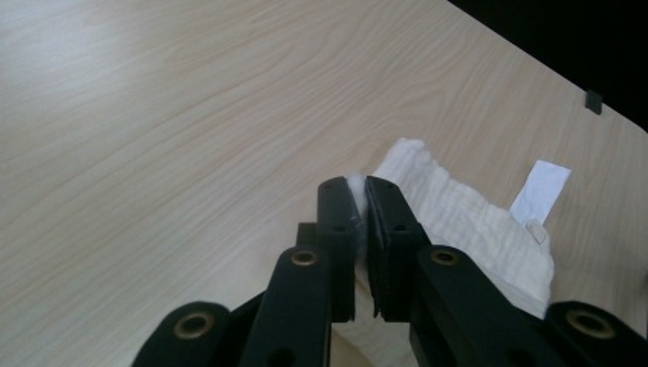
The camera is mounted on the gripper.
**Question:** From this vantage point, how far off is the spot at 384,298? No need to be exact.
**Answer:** 3 in

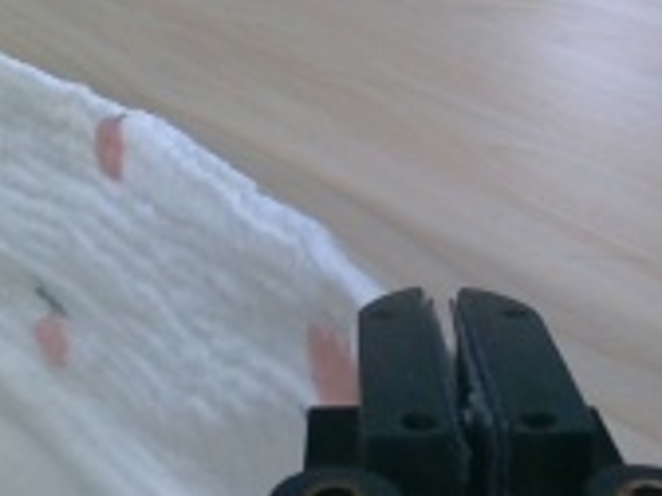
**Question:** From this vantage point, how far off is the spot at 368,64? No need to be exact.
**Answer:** 15 in

